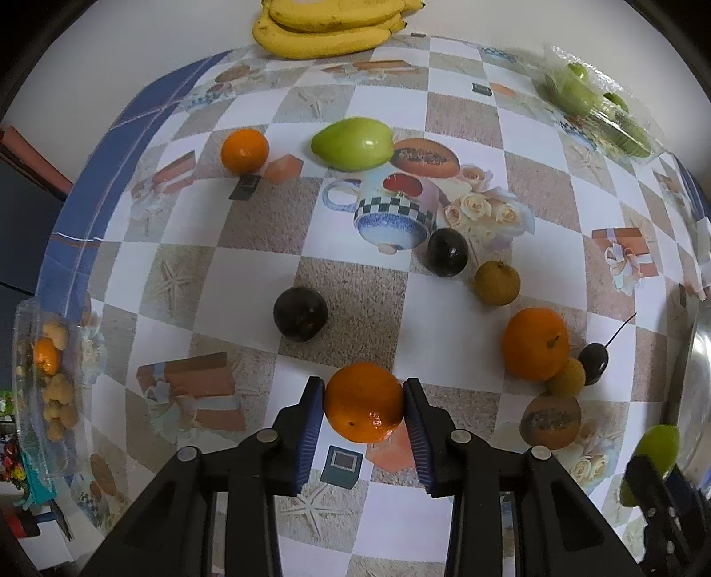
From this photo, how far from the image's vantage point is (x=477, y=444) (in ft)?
0.238

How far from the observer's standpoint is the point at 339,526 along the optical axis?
13.1 centimetres

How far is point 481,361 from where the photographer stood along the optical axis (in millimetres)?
146

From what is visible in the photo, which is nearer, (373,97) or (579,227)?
(579,227)

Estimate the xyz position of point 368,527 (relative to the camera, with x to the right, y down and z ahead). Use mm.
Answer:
(5, 132, 129)

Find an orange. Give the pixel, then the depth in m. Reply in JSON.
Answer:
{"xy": [364, 402], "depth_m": 0.109}

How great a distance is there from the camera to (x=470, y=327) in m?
0.151

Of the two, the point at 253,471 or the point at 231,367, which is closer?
the point at 253,471

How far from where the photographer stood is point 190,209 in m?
0.183

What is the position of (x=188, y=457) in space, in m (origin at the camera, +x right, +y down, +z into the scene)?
(-0.052, 0.044, 0.061)

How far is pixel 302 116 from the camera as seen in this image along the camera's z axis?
19.1 cm

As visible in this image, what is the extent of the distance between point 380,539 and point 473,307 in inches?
6.18

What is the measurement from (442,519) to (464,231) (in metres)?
0.184

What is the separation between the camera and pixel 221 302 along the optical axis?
0.165 meters

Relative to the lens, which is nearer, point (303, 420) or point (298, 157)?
point (303, 420)

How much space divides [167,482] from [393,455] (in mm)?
119

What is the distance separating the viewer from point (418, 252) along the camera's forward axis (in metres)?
0.162

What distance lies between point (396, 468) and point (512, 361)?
0.088 metres
